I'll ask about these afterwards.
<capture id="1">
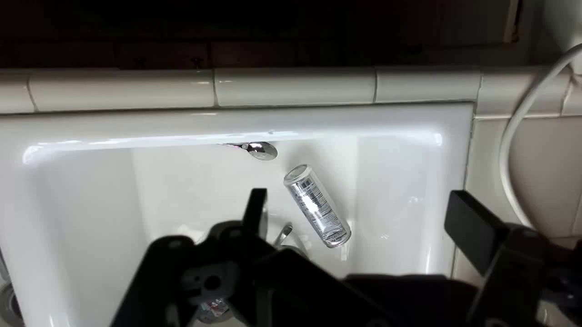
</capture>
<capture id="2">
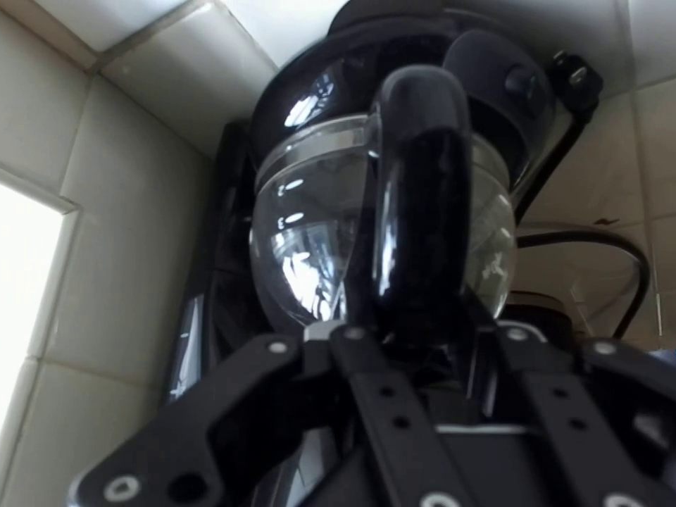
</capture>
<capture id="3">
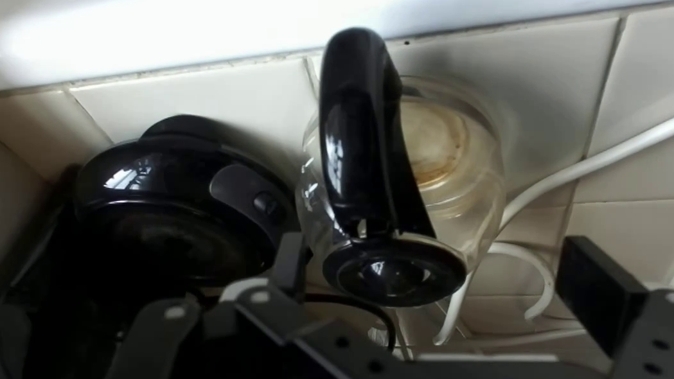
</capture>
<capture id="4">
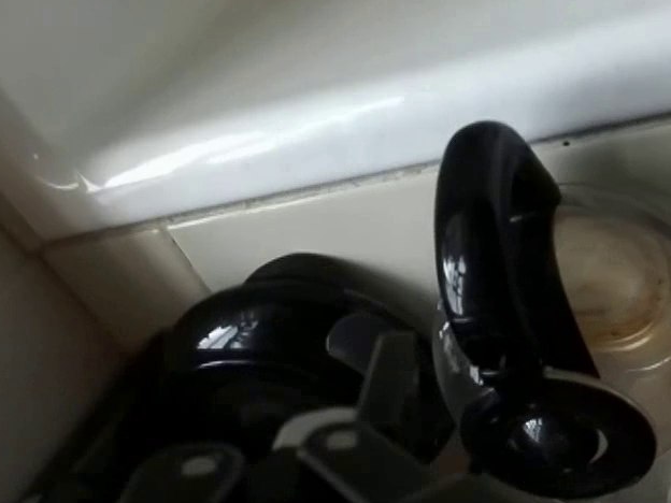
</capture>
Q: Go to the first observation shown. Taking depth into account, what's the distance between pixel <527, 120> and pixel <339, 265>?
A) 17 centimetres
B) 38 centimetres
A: B
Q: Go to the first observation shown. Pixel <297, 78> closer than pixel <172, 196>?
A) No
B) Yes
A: B
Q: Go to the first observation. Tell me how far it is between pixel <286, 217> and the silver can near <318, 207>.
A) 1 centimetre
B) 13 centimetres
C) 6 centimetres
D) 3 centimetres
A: C
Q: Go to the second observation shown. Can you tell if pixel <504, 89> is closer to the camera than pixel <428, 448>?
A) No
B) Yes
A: A
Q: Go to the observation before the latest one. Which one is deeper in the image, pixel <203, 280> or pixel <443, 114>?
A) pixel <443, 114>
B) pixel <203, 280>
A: B
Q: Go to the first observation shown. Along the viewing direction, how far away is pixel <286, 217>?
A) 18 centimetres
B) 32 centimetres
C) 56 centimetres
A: C
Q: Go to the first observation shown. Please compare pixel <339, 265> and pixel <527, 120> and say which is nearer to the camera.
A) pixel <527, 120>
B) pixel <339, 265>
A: A
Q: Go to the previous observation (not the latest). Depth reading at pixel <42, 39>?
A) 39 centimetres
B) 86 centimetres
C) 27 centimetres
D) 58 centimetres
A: C
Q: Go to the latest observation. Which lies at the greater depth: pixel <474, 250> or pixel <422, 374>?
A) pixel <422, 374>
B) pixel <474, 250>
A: A
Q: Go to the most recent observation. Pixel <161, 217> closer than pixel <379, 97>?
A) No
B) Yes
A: A
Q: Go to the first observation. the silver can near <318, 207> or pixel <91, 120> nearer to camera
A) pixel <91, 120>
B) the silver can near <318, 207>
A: A
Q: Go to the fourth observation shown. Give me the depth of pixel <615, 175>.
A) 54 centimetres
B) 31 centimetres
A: B
